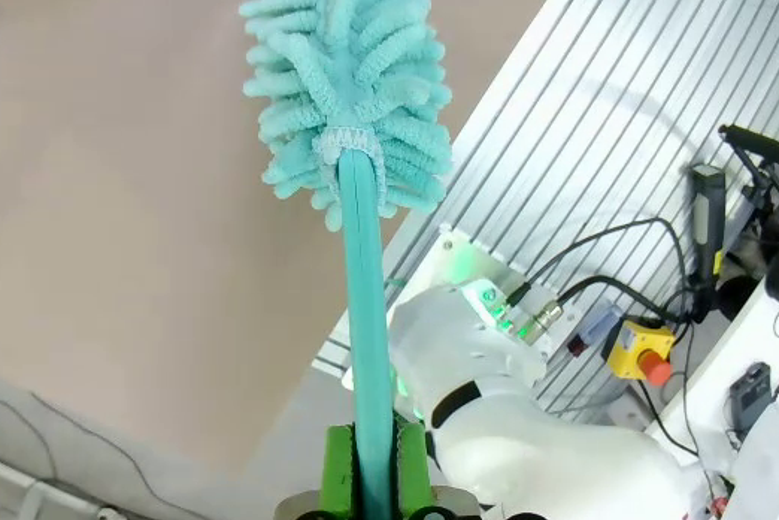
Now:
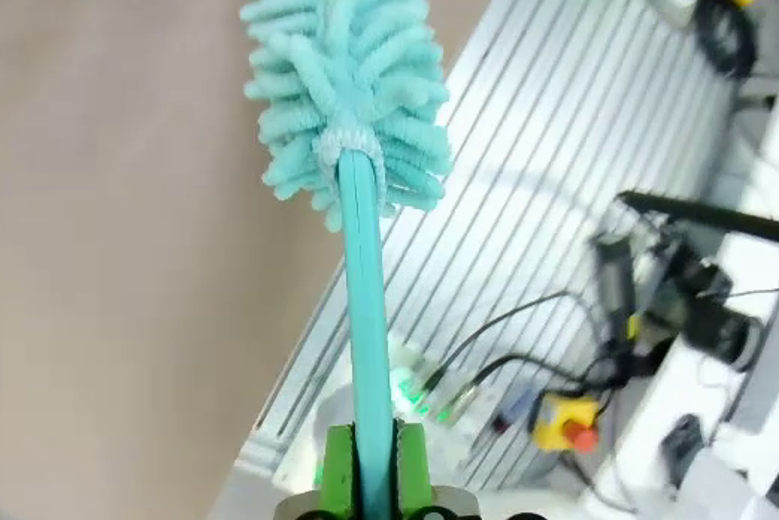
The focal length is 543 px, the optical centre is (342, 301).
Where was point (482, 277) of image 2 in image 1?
[576, 192]
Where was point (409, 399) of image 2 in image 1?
[491, 312]
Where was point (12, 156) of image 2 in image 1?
[83, 40]
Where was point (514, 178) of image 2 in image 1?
[614, 96]
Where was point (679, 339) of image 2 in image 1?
[762, 286]
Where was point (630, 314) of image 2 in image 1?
[717, 250]
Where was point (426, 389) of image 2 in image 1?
[508, 303]
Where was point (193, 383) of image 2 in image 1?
[273, 284]
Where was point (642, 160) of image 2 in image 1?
[744, 93]
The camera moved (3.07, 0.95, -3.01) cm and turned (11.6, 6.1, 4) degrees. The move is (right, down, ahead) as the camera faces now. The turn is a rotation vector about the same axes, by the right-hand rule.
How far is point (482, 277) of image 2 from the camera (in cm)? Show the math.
In image 1: (576, 192)
Lens distortion: too large to triangulate
Depth ≈ 67.5 cm
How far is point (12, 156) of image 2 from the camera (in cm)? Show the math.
In image 1: (83, 40)
Lens distortion: too large to triangulate
Depth ≈ 39.2 cm
